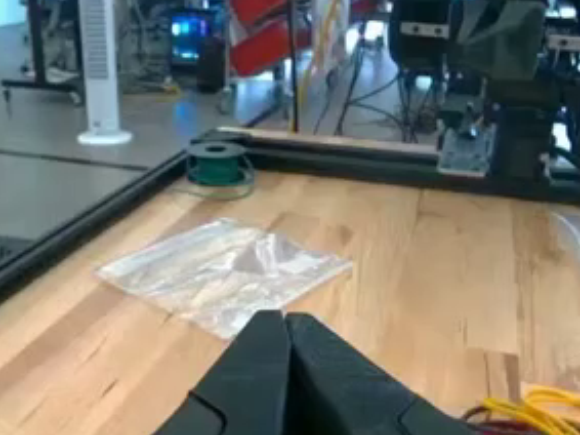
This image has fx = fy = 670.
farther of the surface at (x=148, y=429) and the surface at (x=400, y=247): The surface at (x=400, y=247)
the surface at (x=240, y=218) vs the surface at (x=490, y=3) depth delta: 9.8 cm
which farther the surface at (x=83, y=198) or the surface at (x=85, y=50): The surface at (x=85, y=50)
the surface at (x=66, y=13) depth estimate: 426.2 cm
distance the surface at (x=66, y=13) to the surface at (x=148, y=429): 439.4 cm
